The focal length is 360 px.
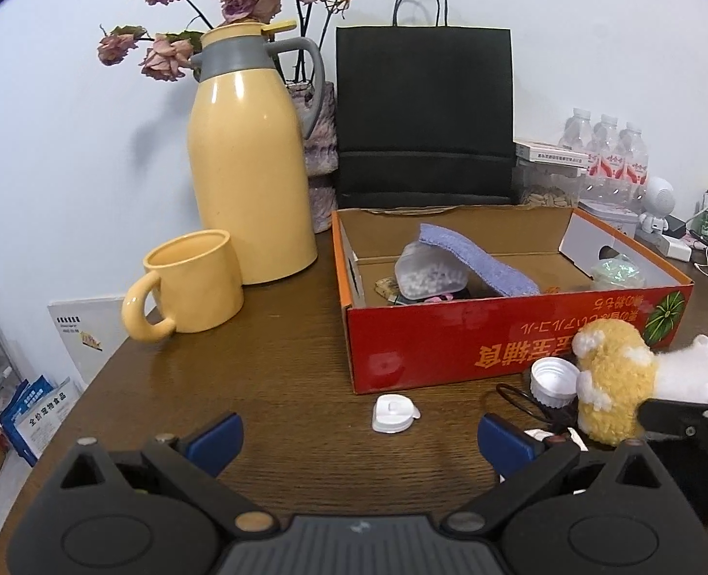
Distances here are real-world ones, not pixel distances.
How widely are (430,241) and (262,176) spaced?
199 mm

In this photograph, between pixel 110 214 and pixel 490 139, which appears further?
pixel 110 214

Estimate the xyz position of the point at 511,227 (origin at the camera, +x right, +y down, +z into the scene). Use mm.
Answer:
(202, -82, 433)

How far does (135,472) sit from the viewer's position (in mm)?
74

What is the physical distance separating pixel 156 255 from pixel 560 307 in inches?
14.99

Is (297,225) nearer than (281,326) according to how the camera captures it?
No

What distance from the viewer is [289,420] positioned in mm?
229

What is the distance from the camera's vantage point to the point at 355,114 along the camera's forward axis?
1.580 feet

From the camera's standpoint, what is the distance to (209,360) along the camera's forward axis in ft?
0.96

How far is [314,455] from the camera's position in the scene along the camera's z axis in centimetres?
20.1

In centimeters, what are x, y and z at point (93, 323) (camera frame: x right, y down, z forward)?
(-75.3, 7.9, 84.1)

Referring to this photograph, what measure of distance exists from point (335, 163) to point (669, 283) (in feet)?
1.52

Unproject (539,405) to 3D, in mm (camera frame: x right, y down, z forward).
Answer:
(129, 79, 217)

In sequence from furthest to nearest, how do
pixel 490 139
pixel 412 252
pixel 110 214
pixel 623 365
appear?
pixel 110 214 → pixel 490 139 → pixel 412 252 → pixel 623 365

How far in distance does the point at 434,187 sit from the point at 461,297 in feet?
0.82

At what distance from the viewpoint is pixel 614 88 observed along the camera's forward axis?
18.59 inches

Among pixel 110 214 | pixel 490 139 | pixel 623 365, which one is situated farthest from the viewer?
pixel 110 214

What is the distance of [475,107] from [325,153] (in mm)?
229

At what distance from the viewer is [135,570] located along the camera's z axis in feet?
0.12

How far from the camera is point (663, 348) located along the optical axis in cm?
25.5

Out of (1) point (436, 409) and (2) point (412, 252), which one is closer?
(1) point (436, 409)

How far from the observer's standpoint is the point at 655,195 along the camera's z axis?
1.623 ft

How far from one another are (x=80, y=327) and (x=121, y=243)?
0.37m
